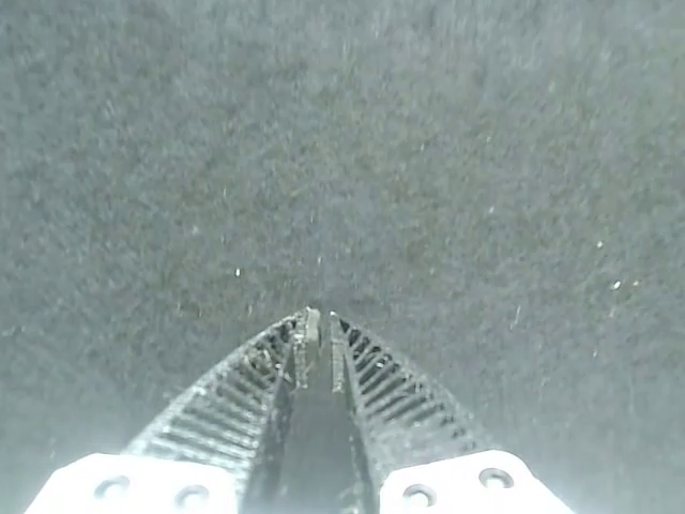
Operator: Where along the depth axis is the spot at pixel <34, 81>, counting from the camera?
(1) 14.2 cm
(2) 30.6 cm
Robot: 1
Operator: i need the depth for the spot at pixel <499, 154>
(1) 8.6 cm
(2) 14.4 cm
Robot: 2
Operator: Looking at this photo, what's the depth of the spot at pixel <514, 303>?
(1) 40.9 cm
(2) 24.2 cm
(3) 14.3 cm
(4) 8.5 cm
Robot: 3
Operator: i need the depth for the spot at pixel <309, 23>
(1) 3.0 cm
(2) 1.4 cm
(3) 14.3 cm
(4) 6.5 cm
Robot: 3
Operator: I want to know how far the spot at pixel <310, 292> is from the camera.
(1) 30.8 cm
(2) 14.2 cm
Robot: 2
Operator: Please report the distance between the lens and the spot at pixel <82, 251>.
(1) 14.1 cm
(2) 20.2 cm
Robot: 1
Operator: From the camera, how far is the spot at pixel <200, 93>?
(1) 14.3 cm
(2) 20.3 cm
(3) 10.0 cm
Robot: 1
